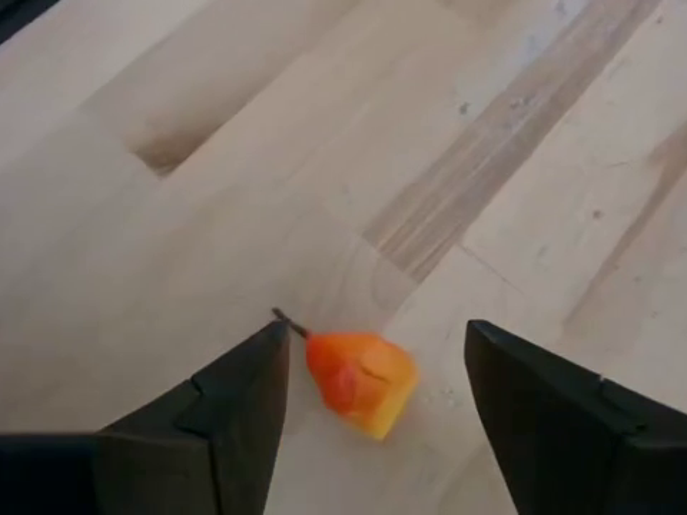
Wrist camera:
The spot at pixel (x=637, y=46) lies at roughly 7.5 in from the camera.
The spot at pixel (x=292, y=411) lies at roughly 5.7 in from the camera.
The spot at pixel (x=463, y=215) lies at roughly 6.5 in from the camera.
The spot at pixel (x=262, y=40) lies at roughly 7.2 in from the camera.
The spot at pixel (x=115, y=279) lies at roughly 6.0 in from the camera.
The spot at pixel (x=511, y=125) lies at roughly 7.0 in from the camera.
